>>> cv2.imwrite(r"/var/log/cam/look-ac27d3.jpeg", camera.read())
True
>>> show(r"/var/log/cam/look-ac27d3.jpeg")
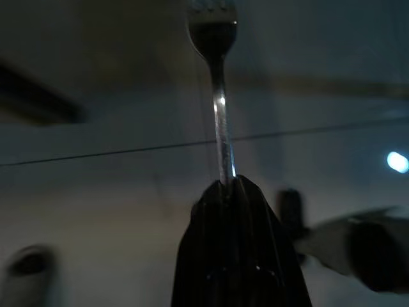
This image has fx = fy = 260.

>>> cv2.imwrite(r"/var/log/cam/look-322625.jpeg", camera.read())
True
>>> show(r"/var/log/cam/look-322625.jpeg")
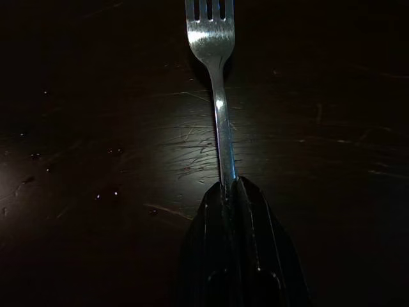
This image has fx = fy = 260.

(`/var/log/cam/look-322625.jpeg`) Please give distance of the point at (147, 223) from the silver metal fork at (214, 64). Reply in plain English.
Around 7.6 cm.
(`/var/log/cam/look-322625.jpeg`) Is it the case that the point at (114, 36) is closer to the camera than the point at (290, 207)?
No
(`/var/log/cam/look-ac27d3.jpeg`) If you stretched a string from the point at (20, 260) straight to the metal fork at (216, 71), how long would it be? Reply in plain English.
That's roughly 57.2 cm.
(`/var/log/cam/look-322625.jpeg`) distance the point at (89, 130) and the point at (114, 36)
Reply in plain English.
Roughly 5.2 cm in a straight line.
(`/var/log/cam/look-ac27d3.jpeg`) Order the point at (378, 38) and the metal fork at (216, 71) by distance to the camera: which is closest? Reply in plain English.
The metal fork at (216, 71) is in front.
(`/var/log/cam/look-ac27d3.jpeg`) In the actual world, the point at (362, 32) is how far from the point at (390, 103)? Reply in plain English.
22.8 cm
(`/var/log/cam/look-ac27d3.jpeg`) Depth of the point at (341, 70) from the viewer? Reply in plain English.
Roughly 76.1 cm.
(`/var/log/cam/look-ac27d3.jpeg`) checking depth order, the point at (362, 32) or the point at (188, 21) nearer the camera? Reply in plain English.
the point at (188, 21)
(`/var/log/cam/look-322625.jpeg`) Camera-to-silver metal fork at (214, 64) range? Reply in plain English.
Somewhere near 11.7 cm.
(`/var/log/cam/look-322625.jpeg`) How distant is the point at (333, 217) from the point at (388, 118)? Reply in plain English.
That's roughly 5.4 cm.
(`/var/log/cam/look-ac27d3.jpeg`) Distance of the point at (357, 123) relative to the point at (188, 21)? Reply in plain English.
Roughly 76.2 cm.
